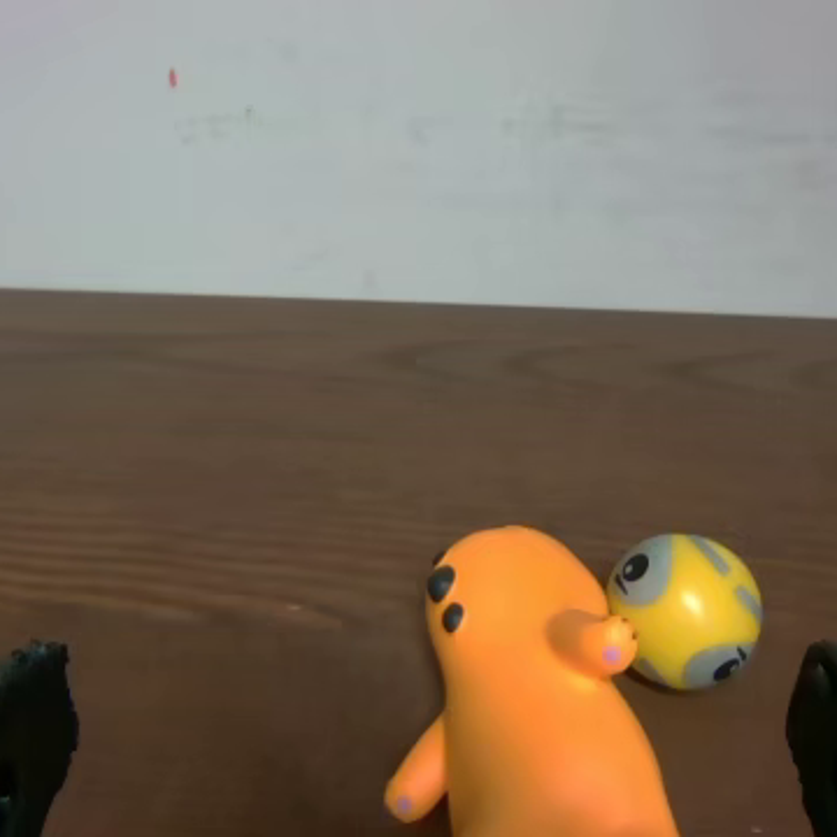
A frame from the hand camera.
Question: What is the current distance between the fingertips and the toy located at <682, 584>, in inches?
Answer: Estimated at 8 inches.

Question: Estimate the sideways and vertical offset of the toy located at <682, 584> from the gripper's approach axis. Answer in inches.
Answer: Shift 4 inches to the right and 4 inches down.

